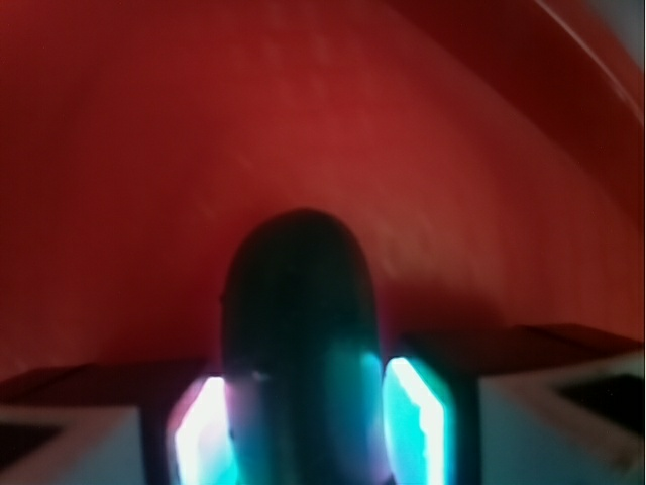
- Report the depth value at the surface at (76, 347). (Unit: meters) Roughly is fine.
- About 0.08 m
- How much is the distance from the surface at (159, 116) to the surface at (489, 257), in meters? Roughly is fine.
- About 0.09 m
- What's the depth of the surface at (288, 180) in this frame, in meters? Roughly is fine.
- About 0.08 m
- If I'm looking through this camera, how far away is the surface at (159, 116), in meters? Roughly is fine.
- About 0.08 m
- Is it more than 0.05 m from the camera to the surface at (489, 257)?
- Yes
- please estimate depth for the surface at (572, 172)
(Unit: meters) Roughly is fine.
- About 0.09 m
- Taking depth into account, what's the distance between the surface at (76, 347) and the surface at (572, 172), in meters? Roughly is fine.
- About 0.14 m
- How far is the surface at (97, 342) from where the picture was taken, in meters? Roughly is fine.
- About 0.08 m
